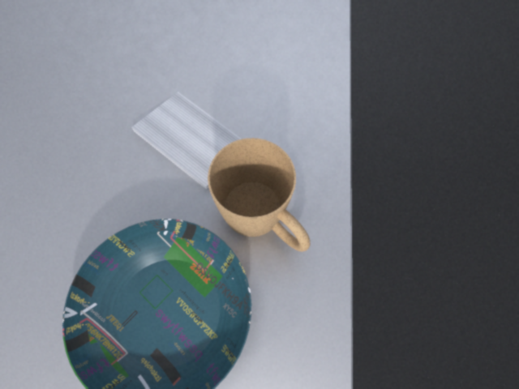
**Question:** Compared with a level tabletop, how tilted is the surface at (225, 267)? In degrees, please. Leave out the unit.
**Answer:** 49

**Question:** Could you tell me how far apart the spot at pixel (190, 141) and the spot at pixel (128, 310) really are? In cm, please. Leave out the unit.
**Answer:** 18

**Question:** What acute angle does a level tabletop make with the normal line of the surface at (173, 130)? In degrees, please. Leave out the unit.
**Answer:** 82

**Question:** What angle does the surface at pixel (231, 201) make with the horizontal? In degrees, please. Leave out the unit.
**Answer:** 1

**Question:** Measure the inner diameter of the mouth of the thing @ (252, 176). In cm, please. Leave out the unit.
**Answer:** 7

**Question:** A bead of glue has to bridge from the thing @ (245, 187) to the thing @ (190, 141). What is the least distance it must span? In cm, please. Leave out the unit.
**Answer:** 2

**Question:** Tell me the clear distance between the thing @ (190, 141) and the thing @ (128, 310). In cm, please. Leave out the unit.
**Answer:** 5

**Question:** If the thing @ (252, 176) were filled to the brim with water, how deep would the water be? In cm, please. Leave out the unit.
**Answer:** 8

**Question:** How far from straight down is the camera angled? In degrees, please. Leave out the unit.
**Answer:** 21

